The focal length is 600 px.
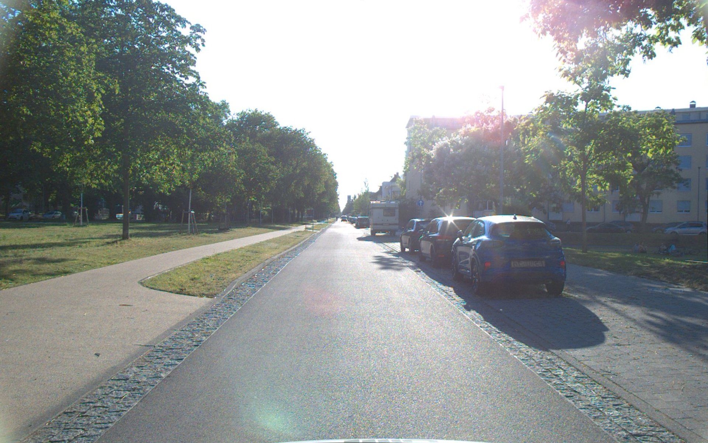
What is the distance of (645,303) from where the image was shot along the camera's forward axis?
10297mm

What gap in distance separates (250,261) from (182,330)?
9911 mm

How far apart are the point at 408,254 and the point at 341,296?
13632mm

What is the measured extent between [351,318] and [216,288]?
4.10 metres

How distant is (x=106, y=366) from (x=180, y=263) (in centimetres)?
1030

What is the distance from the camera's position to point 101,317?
8.61 meters

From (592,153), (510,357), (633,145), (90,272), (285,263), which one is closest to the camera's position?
(510,357)

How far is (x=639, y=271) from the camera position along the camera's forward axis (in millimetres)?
14885

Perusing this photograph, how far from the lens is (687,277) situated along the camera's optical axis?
1310 centimetres

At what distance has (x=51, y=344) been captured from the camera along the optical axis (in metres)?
6.94

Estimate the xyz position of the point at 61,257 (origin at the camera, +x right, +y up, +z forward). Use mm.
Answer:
(-7980, -1018, 15926)

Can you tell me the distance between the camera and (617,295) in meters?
11.2

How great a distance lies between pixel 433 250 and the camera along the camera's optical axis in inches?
728

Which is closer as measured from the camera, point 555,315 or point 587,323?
point 587,323

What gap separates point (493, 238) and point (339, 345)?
551 cm

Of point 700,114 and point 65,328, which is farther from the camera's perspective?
point 700,114

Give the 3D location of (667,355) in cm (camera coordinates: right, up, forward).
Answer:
(347, -148, 672)

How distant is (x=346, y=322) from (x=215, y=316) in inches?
85.9

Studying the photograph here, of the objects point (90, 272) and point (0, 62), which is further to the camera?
point (90, 272)

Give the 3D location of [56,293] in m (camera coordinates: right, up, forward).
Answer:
(-5.28, -1.25, 10.35)

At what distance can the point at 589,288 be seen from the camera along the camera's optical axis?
40.7 feet

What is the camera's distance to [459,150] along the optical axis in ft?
106

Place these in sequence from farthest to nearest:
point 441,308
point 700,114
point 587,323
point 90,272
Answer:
1. point 700,114
2. point 90,272
3. point 441,308
4. point 587,323
